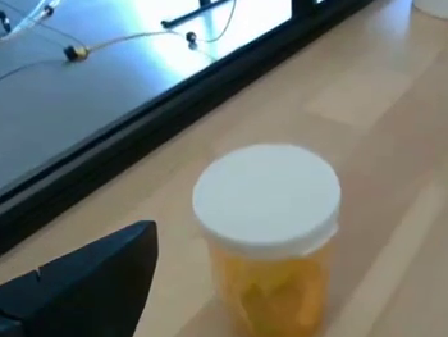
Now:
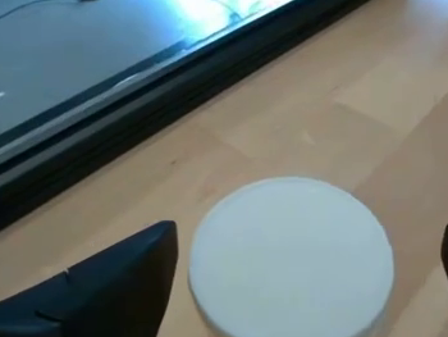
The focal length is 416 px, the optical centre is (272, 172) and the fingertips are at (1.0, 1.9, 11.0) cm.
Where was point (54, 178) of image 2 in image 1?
[58, 198]
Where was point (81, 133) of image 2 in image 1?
[78, 160]
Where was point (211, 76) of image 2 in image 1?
[196, 101]
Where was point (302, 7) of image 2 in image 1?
[272, 38]
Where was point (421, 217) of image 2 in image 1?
[384, 189]
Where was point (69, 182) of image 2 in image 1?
[75, 199]
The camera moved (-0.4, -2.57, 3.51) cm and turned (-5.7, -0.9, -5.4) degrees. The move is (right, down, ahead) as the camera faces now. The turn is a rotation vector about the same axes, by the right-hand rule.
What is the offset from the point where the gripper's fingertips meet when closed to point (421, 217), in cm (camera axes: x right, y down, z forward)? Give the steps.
Match in image 1: (384, 189)
Lens distortion: small
Without the rotation = (384, 189) rotated by (5.7, 0.9, 5.4) degrees = (391, 158)
Parallax in y = 158 - 217 = -59 px
Pixels from centre = 158 - 172 = -14 px
Depth = (focal length * move down - pixels from centre * move ahead) / parallax = (416 * (-2.57) - (-14) * 3.51) / (-59) = (-1069.12 - (-49.14)) / (-59) = -1019.98 / (-59) = 17.3 cm
Right of the camera = (x - centre x) * depth / focal length = (421 - 272) * 17.3 / 416 = 6.2 cm
Down from the camera = (y - centre y) * depth / focal length = (217 - 172) * 17.3 / 416 = 1.9 cm
Offset = (right, down, depth) - fingertips = (6.2, 1.9, 17.3) - (1.0, 1.9, 11.0) = (5.2, 0.0, 6.3) cm
If I closed now, would that point be between the fingertips? no
